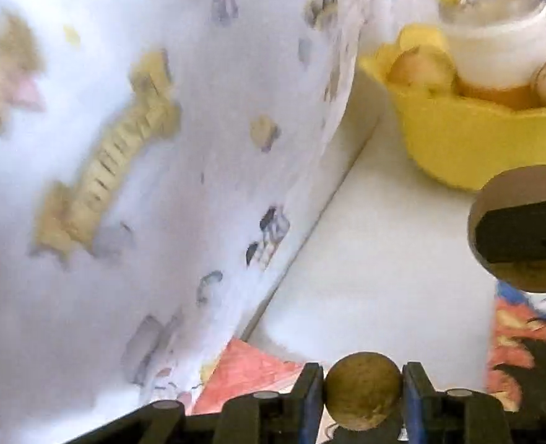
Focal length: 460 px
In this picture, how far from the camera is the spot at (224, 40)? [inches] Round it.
7 inches
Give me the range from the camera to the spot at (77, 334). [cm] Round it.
12 centimetres
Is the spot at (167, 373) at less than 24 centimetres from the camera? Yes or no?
yes
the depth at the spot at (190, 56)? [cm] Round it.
15 centimetres
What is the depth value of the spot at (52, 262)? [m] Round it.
0.11 metres
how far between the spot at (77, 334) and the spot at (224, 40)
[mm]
117 millimetres
